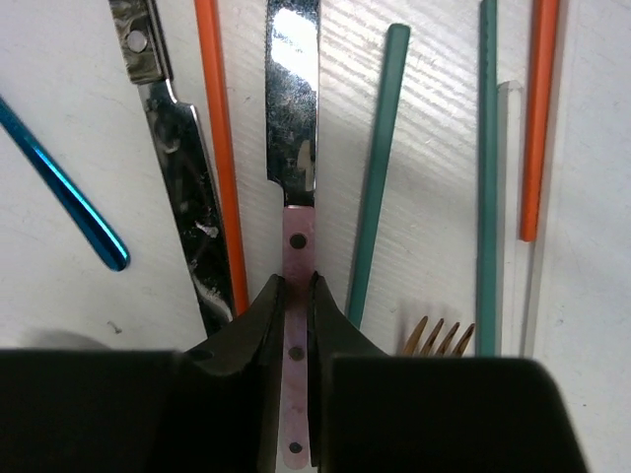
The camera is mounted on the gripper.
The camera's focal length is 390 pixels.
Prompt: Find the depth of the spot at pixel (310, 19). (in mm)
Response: Maybe 121 mm.

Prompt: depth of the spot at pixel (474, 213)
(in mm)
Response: Maybe 140 mm.

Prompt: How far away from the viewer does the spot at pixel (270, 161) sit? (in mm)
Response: Depth: 134 mm.

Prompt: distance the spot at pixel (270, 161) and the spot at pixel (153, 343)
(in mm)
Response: Roughly 94 mm.

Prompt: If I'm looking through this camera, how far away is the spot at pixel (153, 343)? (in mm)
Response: Estimated at 163 mm.

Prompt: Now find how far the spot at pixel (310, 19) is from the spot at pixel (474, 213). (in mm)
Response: 87 mm

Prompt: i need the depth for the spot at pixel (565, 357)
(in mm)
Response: The camera is 154 mm from the spot at pixel (565, 357).

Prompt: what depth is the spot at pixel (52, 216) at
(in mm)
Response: Roughly 149 mm.

